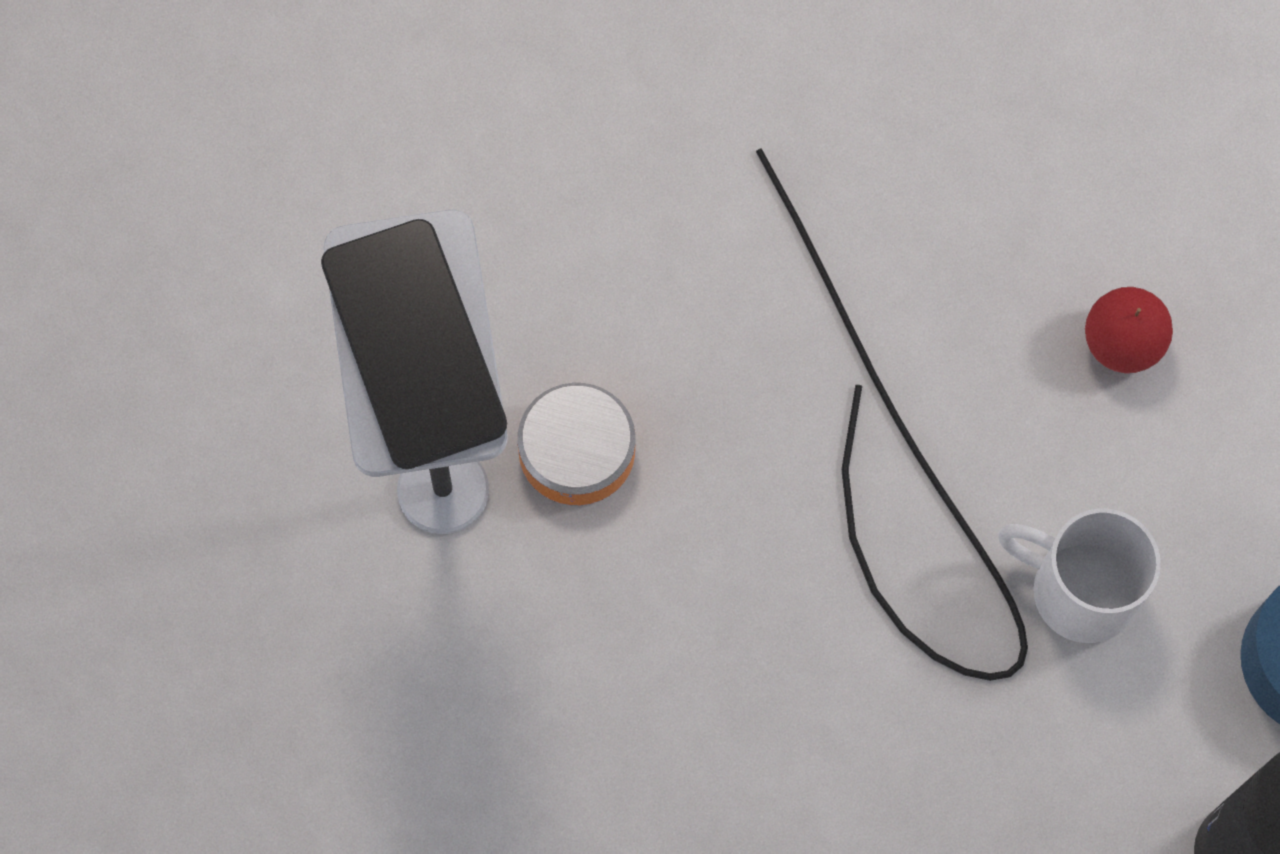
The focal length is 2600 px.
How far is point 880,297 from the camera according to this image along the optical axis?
1.939 m

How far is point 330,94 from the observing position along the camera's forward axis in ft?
6.530

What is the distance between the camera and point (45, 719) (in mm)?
1825

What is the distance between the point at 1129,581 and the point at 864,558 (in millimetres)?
191

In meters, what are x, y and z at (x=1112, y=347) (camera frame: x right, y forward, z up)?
(0.342, 1.878, 0.057)

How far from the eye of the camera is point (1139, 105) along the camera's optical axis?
1.995 m

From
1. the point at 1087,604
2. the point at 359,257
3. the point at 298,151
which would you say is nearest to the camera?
the point at 359,257

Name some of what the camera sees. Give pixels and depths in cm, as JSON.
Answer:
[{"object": "phone", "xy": [413, 344], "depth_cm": 159.0}]

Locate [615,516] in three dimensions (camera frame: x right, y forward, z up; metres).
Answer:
(-0.018, 1.880, -0.065)

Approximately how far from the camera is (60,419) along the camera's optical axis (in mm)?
1900

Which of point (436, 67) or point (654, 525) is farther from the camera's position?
point (436, 67)

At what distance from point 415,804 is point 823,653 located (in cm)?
30.7

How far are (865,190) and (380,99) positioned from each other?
0.377 meters

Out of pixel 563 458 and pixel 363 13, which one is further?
pixel 363 13

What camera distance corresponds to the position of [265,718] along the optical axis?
1.827 metres

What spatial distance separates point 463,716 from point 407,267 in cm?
37.6

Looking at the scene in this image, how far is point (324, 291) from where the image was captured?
1.936 meters

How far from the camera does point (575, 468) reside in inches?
73.02
